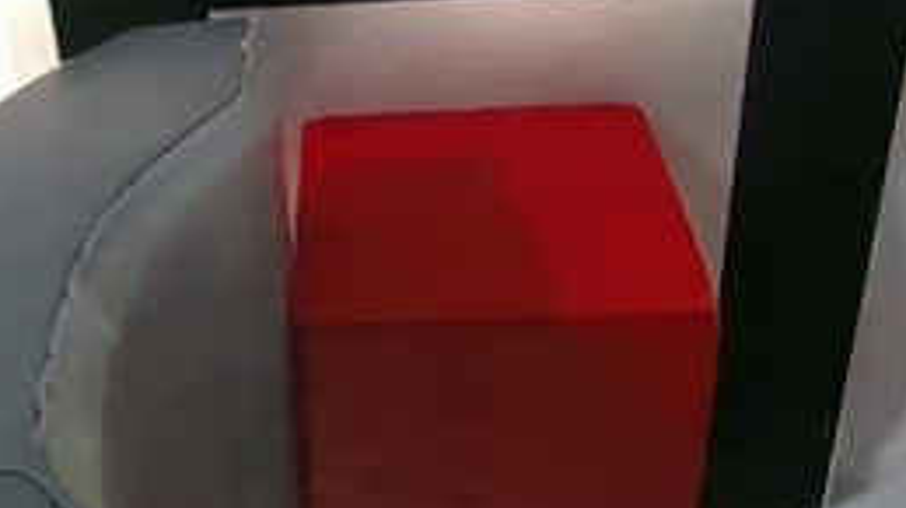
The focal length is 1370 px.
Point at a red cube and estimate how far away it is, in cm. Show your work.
Location: (505, 341)
Edge pixels: (295, 339), (715, 339)
Apparent span = 715 − 295 = 420 px
Physical span ≈ 3.9 cm
Depth = focal length × physical span ÷ apparent span = 1370 × 3.9 ÷ 420 = 12.7 cm
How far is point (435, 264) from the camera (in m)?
0.135
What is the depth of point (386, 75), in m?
0.159
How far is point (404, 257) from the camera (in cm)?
13.6
